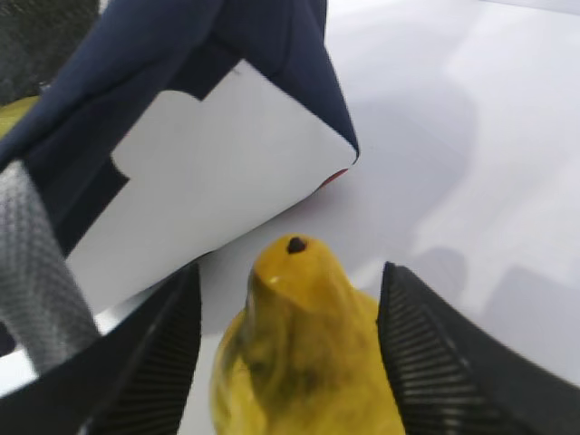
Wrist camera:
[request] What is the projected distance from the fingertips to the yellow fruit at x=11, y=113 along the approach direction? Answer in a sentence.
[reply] The fingertips would come level with the yellow fruit at x=11, y=113 after a forward move of 13.7 centimetres.
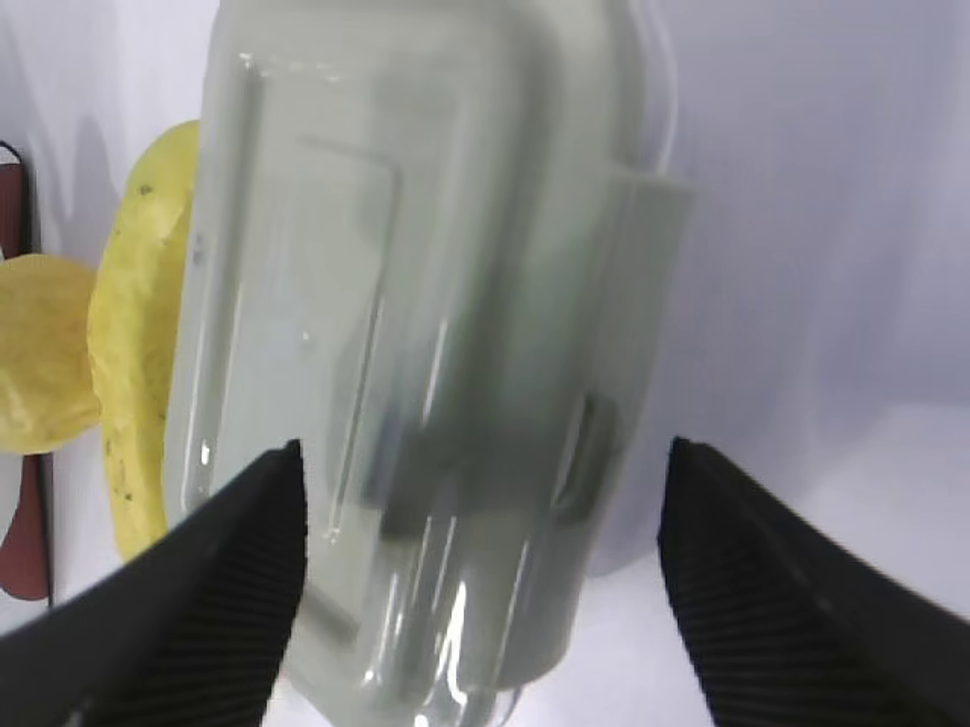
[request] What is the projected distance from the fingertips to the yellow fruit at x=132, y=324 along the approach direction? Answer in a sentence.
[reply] The fingertips would come level with the yellow fruit at x=132, y=324 after a forward move of 11.3 centimetres.
